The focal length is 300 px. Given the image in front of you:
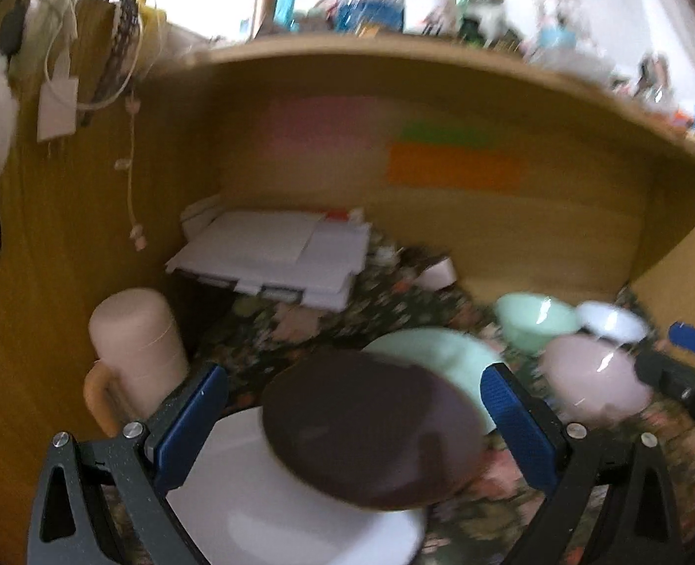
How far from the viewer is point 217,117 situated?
382mm

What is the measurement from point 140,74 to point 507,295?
1.841ft

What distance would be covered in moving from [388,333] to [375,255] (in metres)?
0.10

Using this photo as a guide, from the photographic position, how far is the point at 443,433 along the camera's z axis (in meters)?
0.24

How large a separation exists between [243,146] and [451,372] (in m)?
0.43

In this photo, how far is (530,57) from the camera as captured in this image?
0.18 m

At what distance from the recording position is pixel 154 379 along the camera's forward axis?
205mm

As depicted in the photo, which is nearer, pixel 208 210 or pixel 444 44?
pixel 444 44

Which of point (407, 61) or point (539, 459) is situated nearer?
point (539, 459)

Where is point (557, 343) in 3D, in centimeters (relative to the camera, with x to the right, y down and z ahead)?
(26.3, 7.7, 30.8)

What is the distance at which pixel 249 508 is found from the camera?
182mm

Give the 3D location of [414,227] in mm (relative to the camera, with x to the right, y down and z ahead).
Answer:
(102, -84, 447)

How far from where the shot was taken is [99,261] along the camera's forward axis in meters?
0.20

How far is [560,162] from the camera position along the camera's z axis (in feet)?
1.20

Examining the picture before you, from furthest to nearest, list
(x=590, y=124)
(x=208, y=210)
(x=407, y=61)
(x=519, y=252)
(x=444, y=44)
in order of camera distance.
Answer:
1. (x=519, y=252)
2. (x=208, y=210)
3. (x=590, y=124)
4. (x=407, y=61)
5. (x=444, y=44)

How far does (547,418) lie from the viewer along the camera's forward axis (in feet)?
0.22

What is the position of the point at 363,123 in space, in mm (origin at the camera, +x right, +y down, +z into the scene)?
(21, -225, 386)

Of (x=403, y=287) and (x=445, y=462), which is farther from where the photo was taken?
(x=403, y=287)

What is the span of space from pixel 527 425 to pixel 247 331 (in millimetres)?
322

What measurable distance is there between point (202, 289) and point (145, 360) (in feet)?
0.64

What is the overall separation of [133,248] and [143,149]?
0.342 ft

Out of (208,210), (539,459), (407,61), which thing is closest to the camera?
(539,459)

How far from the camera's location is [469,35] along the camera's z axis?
19.3cm
